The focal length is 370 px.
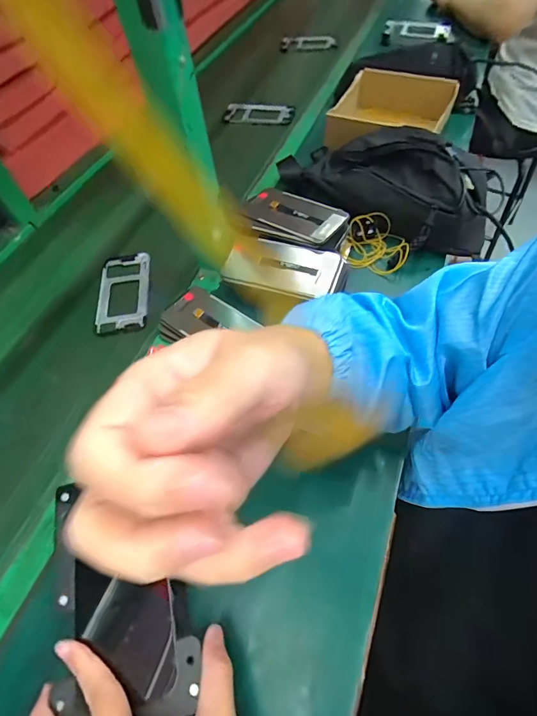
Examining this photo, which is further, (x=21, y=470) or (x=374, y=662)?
(x=21, y=470)

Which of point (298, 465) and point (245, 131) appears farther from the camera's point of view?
point (245, 131)

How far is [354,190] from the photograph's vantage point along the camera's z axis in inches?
22.55

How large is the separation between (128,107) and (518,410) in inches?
22.41

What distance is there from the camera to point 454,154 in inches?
19.89

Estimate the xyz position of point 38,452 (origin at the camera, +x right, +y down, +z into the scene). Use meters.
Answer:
(-0.282, 0.117, 0.453)

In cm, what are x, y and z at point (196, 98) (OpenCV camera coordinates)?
(-7.3, -26.2, 37.2)

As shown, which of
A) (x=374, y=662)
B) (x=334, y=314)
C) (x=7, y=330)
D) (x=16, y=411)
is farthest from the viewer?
(x=7, y=330)

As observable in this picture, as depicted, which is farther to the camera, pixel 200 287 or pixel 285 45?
pixel 285 45

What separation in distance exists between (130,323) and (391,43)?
36.61 inches

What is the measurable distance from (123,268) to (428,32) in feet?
3.642

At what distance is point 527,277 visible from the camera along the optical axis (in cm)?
26.0

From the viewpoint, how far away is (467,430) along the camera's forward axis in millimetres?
290

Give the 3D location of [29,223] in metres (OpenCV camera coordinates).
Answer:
(-0.428, -0.241, 0.659)

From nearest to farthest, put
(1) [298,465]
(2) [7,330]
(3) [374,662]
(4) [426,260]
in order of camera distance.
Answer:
(3) [374,662] → (1) [298,465] → (4) [426,260] → (2) [7,330]

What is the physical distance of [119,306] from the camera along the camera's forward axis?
0.555 m

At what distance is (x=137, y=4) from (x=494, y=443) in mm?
445

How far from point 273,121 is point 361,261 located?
480mm

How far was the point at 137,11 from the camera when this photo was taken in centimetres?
30.2

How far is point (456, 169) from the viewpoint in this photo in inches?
19.79

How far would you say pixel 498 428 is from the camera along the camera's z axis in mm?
270

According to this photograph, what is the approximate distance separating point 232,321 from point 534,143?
1.388 metres

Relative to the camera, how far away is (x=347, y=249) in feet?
1.886
